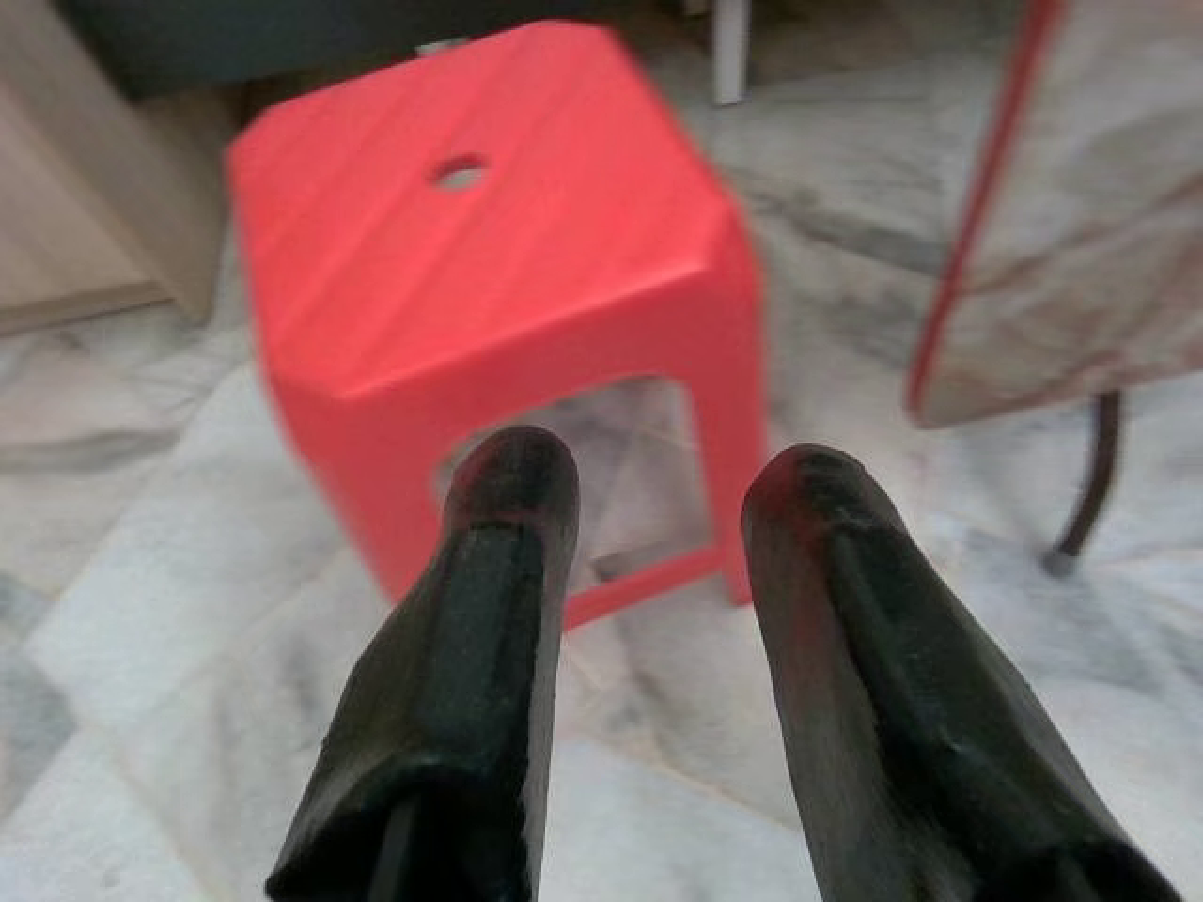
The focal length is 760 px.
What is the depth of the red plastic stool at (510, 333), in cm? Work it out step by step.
Actual size: about 26.6 cm
Edge pixels: (261, 372), (760, 295)
Size in the image = sqrt((760 - 261)^2 + (372 - 295)^2) = 505 px
Depth = focal length * actual size / size in the image = 760 * 26.6 / 505 = 40.0 cm
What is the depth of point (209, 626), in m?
0.794
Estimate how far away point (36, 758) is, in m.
0.746
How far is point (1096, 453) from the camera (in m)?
0.641
